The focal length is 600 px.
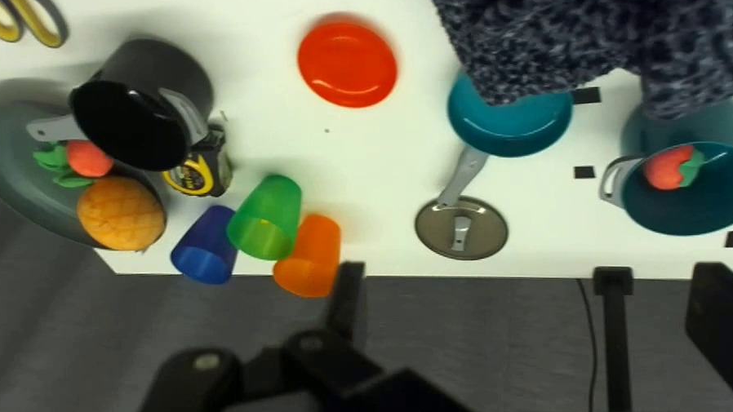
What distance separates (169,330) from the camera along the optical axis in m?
1.256

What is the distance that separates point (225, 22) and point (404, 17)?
174 millimetres

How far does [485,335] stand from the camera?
1174 mm

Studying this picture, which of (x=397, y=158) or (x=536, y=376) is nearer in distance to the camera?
(x=397, y=158)

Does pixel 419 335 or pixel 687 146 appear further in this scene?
pixel 419 335

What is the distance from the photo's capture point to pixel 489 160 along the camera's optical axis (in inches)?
24.83

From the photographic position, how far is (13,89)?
0.713 m

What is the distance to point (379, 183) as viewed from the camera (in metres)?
0.699

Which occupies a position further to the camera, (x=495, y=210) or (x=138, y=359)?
(x=138, y=359)

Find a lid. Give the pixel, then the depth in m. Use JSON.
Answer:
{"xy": [460, 229], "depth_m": 0.718}

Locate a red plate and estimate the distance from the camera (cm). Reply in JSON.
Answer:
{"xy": [346, 62], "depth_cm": 56.8}

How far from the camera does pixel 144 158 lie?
63.0 centimetres

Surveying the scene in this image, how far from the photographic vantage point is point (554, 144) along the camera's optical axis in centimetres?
59.4

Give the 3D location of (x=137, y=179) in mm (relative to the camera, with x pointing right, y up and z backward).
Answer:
(-280, 32, -757)

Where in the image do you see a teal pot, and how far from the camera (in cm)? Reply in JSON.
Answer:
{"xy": [690, 197], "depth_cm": 53.5}

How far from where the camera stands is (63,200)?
826 millimetres

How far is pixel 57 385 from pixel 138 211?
0.675 m

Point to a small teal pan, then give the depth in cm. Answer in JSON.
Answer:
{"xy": [516, 126], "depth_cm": 57.4}

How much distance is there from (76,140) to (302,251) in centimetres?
27.4

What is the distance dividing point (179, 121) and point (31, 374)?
92.9cm

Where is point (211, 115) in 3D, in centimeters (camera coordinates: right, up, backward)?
(-16.9, 10.0, -67.4)
